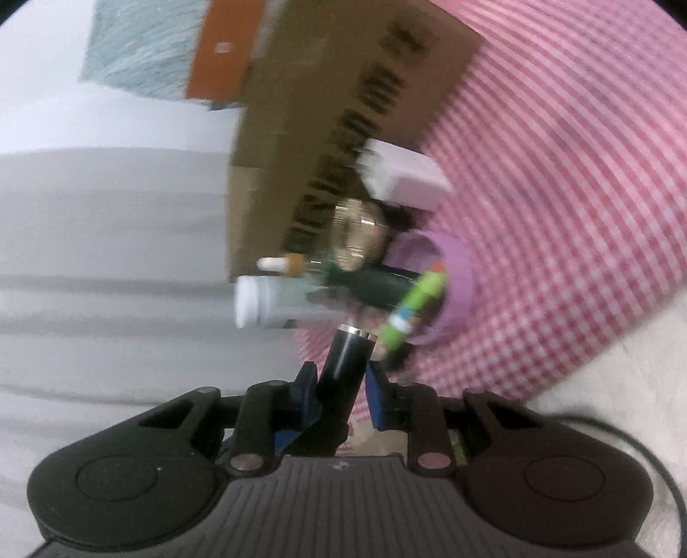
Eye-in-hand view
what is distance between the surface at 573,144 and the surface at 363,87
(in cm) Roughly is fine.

14 centimetres

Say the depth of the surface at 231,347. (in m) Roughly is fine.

1.21 metres

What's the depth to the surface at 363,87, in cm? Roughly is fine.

18 centimetres

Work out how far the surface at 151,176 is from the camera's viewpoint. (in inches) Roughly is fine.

50 inches

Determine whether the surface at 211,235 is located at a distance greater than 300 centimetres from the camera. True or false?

false

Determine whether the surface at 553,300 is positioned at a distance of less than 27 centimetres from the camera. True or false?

true

